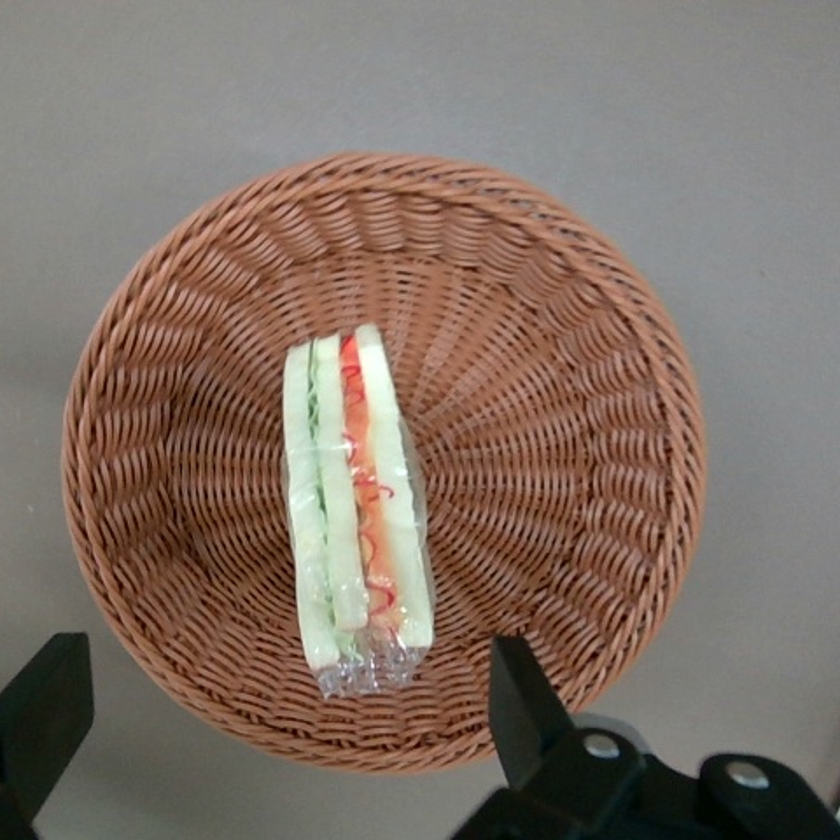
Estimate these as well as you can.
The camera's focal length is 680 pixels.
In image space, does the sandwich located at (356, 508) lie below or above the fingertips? In the picture, the sandwich located at (356, 508) is above the fingertips.
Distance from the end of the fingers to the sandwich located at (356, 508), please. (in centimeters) I'd put it at 10.5 cm.
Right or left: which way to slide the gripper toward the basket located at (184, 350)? Left for the basket located at (184, 350).
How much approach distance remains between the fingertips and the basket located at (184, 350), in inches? I'd say 7.4 in.
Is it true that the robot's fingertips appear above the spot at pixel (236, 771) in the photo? Yes.
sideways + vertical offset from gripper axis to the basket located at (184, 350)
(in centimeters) You'd move 6.7 cm to the left and 6.1 cm up.
